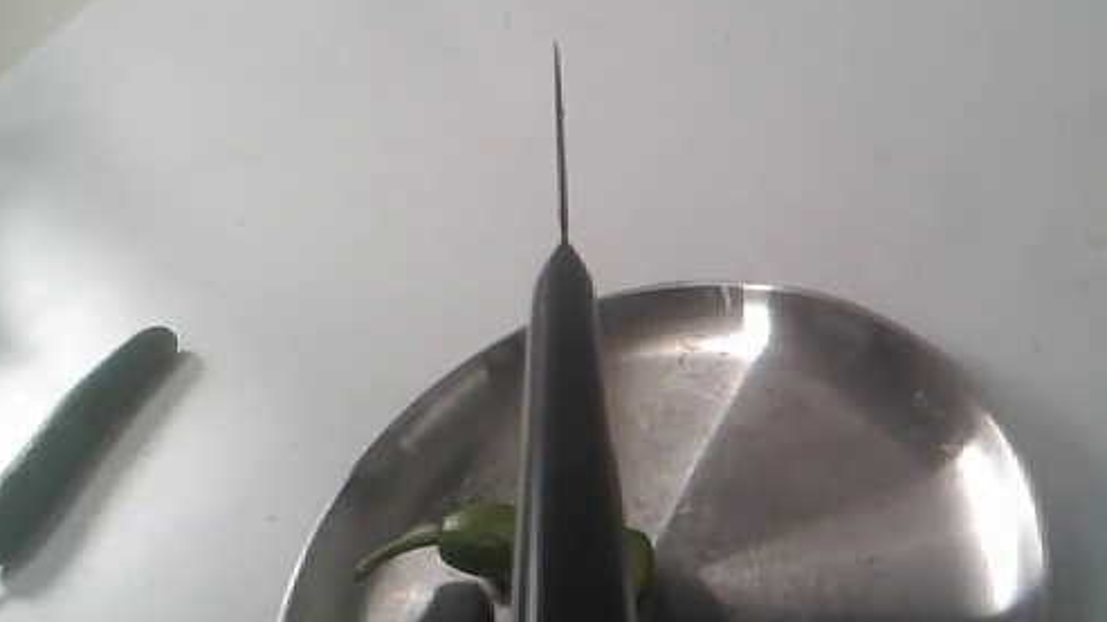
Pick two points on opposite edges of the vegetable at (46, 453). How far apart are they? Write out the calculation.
Real span: about 2.7 cm
Opposite edges: (30, 441), (75, 477)
Span in pixels = sqrt((75 - 30)^2 + (477 - 441)^2) = 58 px
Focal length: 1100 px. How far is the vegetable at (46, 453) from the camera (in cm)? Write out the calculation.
Distance from the camera = focal length * real span / span in pixels = 1100 * 2.7 / 58 = 51.2 cm
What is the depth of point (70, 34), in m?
0.990
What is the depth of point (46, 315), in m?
0.660
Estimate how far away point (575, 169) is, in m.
0.563
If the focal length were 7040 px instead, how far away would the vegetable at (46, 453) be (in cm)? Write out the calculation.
Distance from the camera = focal length * real span / span in pixels = 7040 * 2.7 / 58 = 327.7 cm
